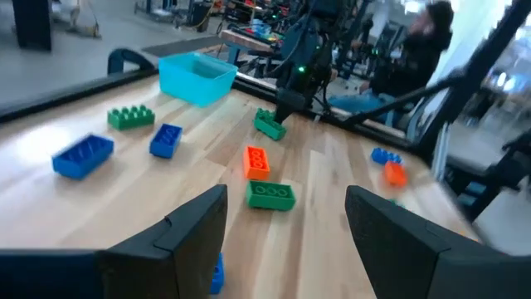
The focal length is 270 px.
Query: Give me the depth of the orange block @ (257, 169). Report lengths in cm.
Result: 40.2 cm
Query: Quick question, how long is the green block @ (270, 195), in cm?
Result: 6.8 cm
Query: Along the viewing direction, how far away is the blue block @ (85, 154), in cm?
Result: 31.5 cm
Query: please estimate depth for the green block @ (270, 195)
Report lengths in cm.
Result: 36.1 cm
